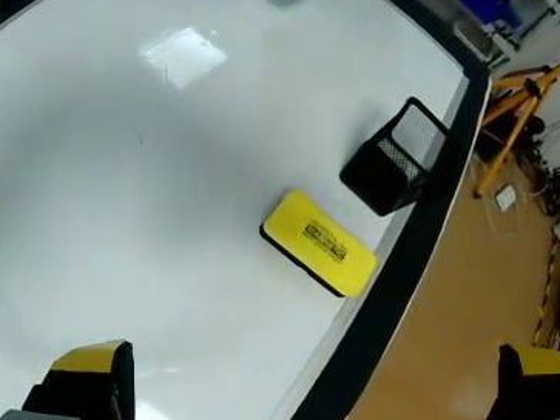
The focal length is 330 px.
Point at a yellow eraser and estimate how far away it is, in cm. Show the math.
Pixel: (296, 227)
Opposite edges: (276, 208), (365, 285)
Size in pixels = sqrt((365 - 276)^2 + (285 - 208)^2) = 118 px
True size ≈ 10.9 cm
Distance from the camera = focal length * true size / size in pixels = 330 * 10.9 / 118 = 30.5 cm
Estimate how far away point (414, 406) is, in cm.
113.8
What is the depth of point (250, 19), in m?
0.385
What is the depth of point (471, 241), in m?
1.554
